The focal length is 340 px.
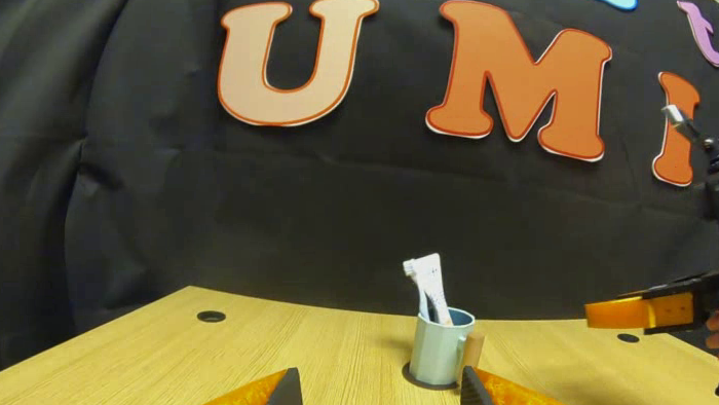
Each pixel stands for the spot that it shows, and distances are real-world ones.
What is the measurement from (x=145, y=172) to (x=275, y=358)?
1.778ft

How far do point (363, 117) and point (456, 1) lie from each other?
34.4cm

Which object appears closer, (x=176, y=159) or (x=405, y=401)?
(x=405, y=401)

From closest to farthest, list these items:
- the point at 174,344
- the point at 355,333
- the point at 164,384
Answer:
the point at 164,384 → the point at 174,344 → the point at 355,333

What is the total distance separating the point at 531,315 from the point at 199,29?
1.056 metres

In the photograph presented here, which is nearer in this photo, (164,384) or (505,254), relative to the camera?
(164,384)

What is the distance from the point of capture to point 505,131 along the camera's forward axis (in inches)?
21.51

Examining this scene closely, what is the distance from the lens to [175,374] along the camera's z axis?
341 millimetres

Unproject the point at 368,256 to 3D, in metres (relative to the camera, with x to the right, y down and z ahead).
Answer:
(0.016, 0.119, 0.631)

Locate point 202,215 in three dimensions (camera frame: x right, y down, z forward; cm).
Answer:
(-33.7, 2.5, 65.0)

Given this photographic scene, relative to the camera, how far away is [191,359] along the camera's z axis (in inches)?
15.43

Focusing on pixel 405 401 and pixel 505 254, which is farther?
pixel 505 254

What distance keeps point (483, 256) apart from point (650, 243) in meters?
0.440

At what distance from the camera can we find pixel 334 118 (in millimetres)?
589

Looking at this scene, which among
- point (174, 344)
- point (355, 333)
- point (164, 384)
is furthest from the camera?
point (355, 333)

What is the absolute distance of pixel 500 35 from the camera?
1.704 ft

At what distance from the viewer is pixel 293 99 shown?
0.583 meters

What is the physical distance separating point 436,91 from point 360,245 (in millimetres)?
358

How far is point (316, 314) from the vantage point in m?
0.628

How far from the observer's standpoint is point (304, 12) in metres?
0.568

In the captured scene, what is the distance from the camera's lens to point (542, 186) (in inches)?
22.56

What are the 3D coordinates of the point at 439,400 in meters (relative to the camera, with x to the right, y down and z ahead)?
(0.103, 0.298, 0.355)

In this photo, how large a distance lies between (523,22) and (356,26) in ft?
1.088
